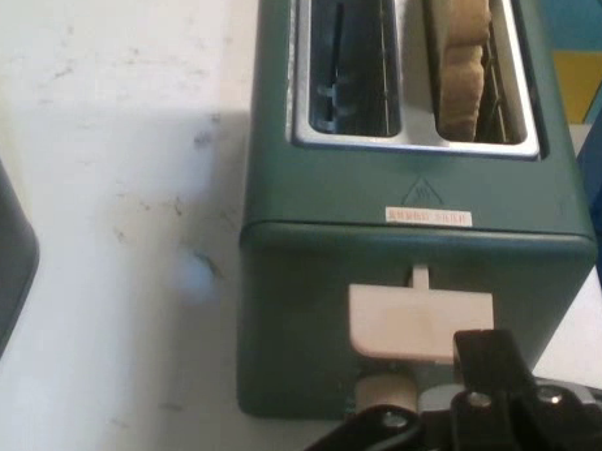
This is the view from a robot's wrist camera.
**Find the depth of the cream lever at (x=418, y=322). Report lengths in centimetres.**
25.8 centimetres.

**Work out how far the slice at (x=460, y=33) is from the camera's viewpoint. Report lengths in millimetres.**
278 millimetres.

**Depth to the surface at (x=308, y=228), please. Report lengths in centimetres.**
26.2 centimetres.

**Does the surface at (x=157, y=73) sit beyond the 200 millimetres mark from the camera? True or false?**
True.

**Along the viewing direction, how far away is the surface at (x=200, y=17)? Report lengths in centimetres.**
55.9 centimetres.

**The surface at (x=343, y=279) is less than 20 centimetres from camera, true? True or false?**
False.

